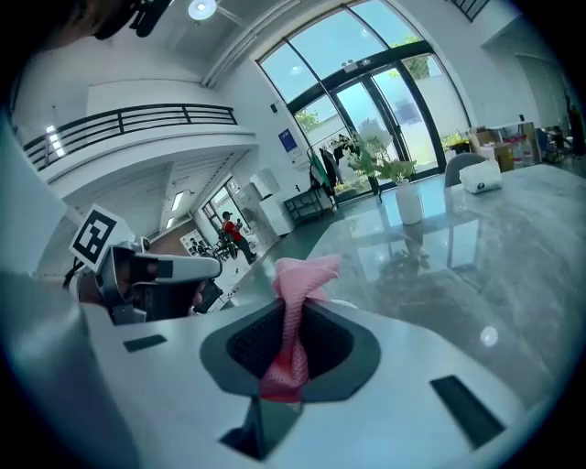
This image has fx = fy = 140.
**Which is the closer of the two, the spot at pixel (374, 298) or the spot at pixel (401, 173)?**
the spot at pixel (374, 298)

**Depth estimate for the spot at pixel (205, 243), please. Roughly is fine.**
5.0 meters

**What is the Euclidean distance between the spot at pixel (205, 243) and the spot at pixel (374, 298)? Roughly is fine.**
6.0 meters

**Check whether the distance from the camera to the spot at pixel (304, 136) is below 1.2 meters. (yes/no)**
no

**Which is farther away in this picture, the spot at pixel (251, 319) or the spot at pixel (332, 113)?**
the spot at pixel (332, 113)

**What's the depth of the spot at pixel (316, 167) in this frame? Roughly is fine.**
2.7 meters

